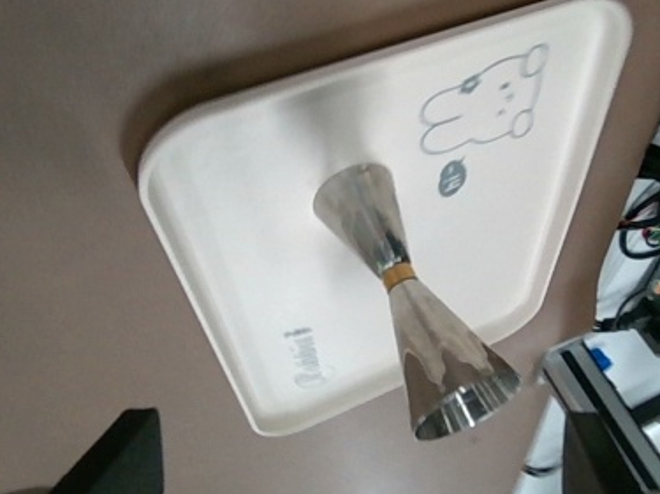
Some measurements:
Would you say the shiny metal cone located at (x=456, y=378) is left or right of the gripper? right
